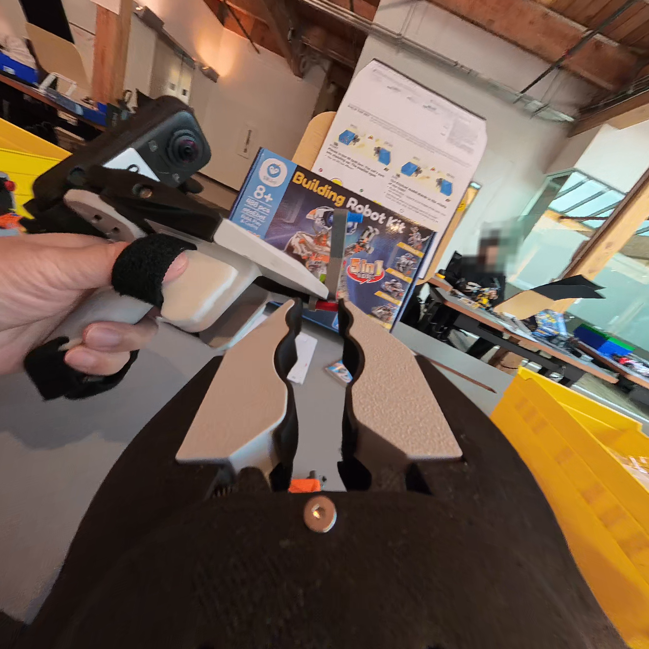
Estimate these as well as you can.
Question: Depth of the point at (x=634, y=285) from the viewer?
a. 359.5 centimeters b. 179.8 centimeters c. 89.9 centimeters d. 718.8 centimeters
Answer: a

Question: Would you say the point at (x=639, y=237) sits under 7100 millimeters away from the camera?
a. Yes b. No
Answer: a

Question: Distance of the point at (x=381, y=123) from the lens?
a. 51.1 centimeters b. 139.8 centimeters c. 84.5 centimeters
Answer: a

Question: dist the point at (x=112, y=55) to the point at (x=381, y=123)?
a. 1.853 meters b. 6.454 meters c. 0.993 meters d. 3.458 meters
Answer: d

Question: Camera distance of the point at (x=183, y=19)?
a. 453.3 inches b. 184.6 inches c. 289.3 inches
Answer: b

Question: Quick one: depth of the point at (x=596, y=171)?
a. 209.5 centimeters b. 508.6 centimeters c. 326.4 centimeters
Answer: c

